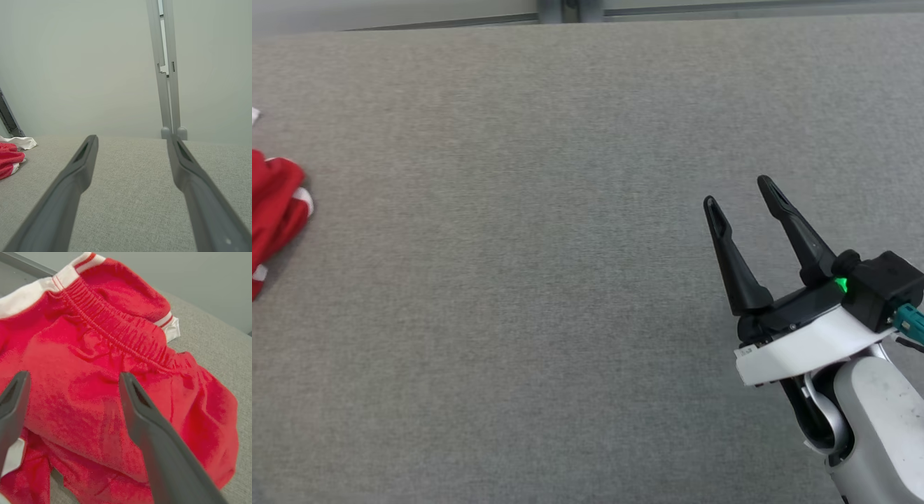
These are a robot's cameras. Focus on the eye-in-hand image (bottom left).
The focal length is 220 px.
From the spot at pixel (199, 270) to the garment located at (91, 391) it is 58.0cm.
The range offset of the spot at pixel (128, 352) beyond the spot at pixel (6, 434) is 7.8cm.
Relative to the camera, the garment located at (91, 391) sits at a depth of 13.0cm.
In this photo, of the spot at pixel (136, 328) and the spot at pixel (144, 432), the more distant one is the spot at pixel (136, 328).
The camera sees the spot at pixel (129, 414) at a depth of 9.1cm.
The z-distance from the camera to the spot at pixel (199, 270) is 59.8cm.
